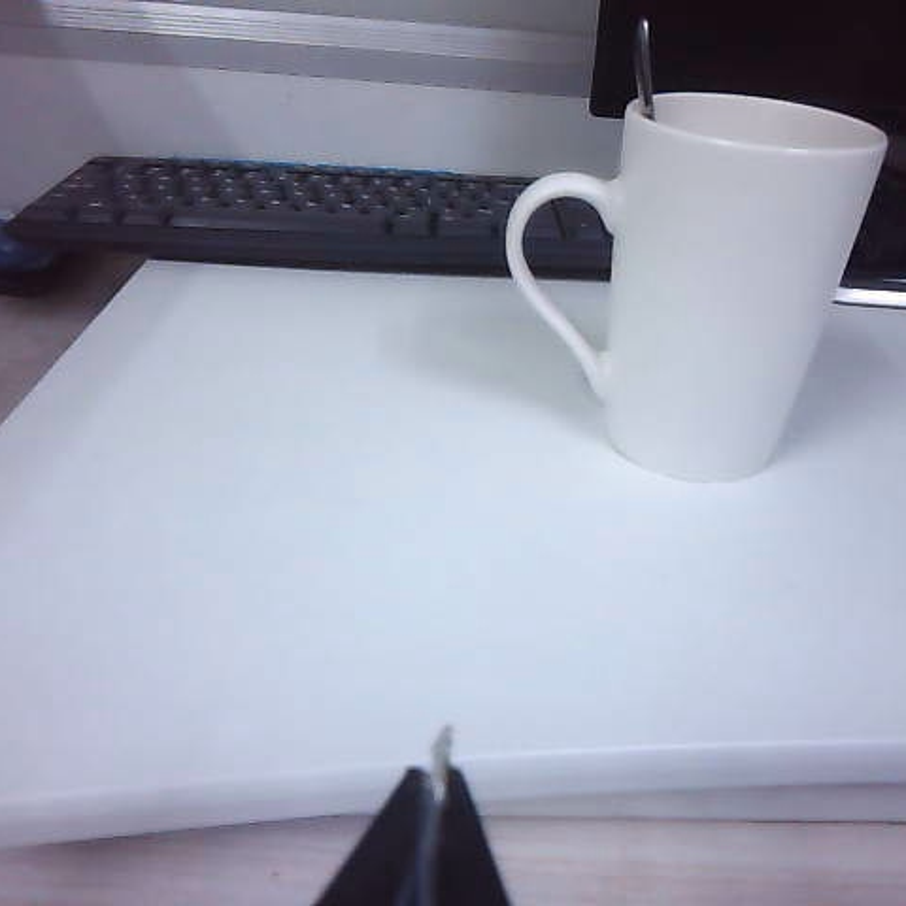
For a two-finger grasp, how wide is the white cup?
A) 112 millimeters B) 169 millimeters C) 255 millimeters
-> A) 112 millimeters
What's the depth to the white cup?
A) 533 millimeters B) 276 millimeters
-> B) 276 millimeters
